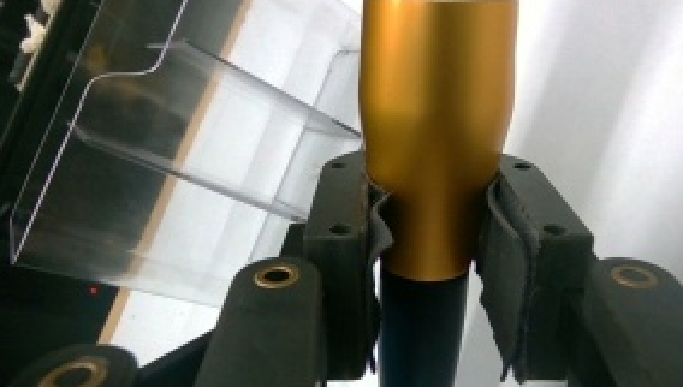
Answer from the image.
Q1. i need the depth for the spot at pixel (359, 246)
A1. The depth is 8.0 cm.

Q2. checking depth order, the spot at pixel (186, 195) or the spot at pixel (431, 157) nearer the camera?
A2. That's the spot at pixel (431, 157).

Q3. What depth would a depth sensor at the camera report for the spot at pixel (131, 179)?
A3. I'd say 17.4 cm.

